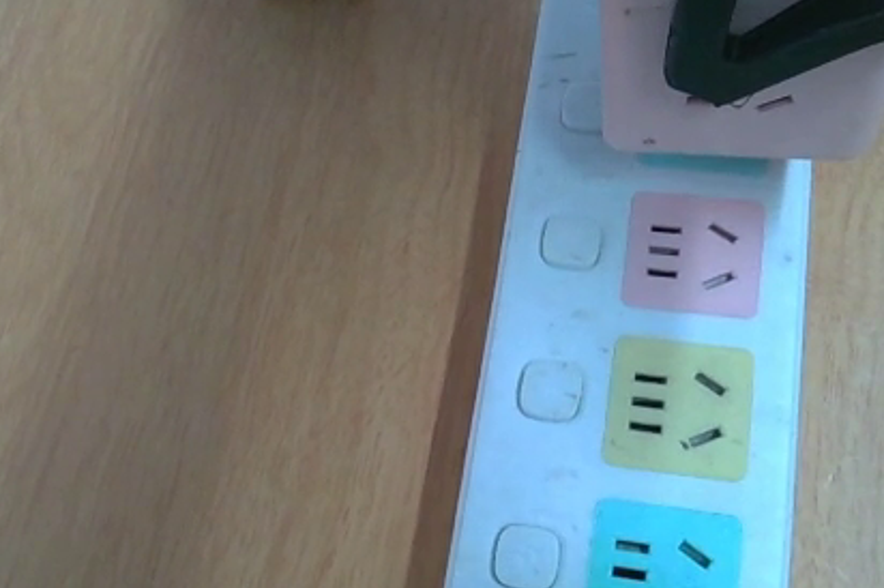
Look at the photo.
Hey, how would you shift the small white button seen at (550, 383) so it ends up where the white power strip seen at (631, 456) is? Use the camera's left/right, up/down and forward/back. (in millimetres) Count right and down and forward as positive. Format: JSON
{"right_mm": 18, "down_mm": 18, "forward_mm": -8}
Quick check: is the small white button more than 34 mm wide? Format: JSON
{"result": false}
